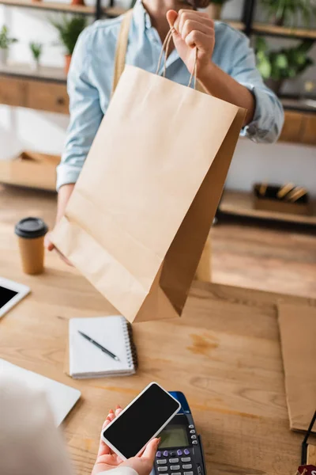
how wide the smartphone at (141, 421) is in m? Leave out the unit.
0.07
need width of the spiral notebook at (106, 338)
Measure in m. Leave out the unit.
0.14
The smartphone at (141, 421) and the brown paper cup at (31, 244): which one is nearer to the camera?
smartphone
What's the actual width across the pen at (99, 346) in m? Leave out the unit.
0.01
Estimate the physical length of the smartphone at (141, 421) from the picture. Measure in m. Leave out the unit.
0.14
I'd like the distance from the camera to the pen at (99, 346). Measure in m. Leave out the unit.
1.54
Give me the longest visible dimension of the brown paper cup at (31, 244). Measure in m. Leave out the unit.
0.13
